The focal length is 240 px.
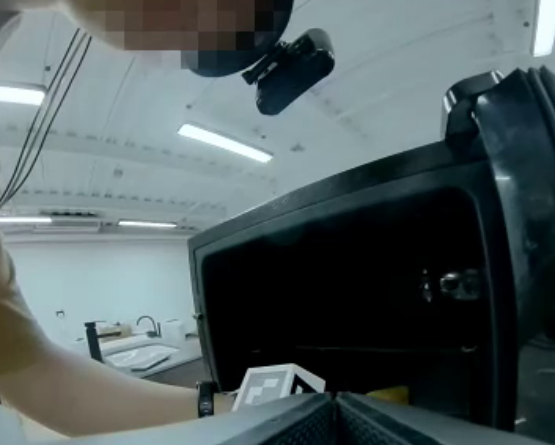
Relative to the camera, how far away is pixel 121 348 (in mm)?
1149

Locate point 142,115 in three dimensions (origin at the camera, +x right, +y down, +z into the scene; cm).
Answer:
(-148.8, -118.1, 250.0)

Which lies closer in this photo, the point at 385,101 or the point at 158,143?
the point at 385,101

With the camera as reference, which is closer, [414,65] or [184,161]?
[414,65]

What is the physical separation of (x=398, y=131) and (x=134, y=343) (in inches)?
147.88

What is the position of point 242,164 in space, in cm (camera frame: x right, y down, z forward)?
(-54.8, -90.7, 382.5)

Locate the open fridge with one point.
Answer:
[356,272]

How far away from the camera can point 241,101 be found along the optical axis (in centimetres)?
252.2

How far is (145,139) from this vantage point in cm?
289.3

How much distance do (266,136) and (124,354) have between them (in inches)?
111.07

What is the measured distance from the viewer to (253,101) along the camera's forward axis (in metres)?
2.533

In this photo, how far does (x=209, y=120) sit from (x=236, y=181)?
143.8cm

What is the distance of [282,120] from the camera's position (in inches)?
113.14

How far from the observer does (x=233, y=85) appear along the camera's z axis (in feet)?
7.536

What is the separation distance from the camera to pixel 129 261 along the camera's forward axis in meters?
4.984

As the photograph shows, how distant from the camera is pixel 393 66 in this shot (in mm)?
2034

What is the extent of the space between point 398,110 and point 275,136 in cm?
159.4

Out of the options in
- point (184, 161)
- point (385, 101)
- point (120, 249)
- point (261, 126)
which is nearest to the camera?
point (385, 101)
